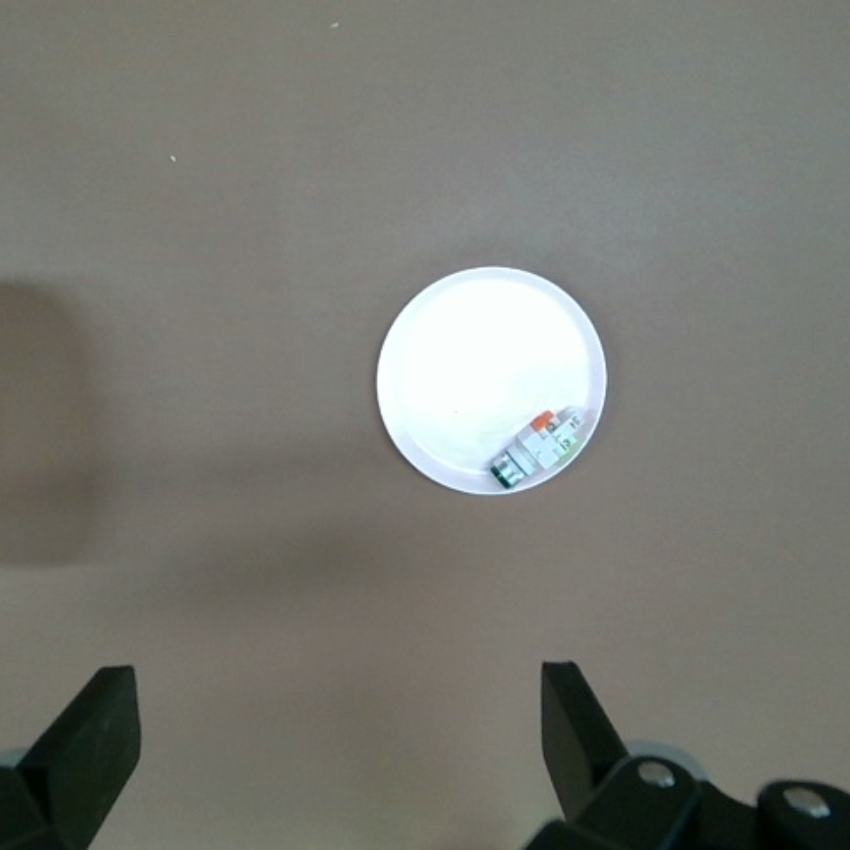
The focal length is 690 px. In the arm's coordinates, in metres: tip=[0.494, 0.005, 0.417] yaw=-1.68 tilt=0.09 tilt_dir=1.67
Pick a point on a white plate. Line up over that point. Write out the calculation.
White plate: at (493, 346)
Spot straight below the gripper: (411, 432)
Gap right in the image ≈ 0.067 m
Gap up in the image ≈ 0.071 m
Image right, in the arm's axes = (cos(yaw), sin(yaw)) = (cos(-1.68), sin(-1.68)) = (-0.109, -0.994)
Image up, in the arm's axes = (-sin(yaw), cos(yaw)) = (0.994, -0.109)
Move = gap right × image right + gap up × image up = 0.067 × (-0.109, -0.994) + 0.071 × (0.994, -0.109) = (0.063, -0.074) m
Goal = tip + move = (0.494, 0.005) + (0.063, -0.074) = (0.557, -0.069) m
Length of the move = √(0.063² + (-0.074)²) = 0.097 m
Already lined up (within 0.02 m)? 0.097 ≥ 0.02, so no
